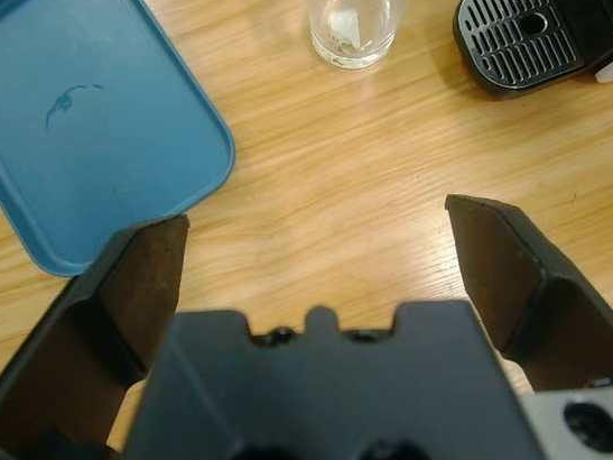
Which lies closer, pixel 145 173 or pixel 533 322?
pixel 533 322

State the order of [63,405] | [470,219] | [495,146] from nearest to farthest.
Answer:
[63,405] → [470,219] → [495,146]

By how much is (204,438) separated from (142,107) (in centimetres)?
27.2

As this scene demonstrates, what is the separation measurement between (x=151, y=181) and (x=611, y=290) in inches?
13.88

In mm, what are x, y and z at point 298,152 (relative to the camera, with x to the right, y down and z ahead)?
(-6, -59, 255)

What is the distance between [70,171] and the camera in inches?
10.10

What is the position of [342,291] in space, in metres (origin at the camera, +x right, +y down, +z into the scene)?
(0.027, 0.045, 0.244)

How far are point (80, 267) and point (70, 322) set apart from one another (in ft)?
0.704

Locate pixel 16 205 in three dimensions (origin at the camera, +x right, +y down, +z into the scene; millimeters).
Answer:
(-219, -18, 254)

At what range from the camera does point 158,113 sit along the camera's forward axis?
0.258 m

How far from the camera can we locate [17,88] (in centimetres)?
26.3

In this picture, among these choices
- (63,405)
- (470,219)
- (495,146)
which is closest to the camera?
(63,405)

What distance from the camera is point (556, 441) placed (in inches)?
1.65

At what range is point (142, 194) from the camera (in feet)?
0.831

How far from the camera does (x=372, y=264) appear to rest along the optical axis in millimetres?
245

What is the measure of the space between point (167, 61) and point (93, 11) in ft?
0.243

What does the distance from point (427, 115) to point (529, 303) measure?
0.696ft

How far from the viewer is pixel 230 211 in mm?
252

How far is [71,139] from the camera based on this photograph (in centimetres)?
25.9

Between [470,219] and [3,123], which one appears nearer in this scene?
[470,219]

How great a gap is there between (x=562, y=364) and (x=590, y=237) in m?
0.233

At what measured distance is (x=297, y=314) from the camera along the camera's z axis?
0.243 m
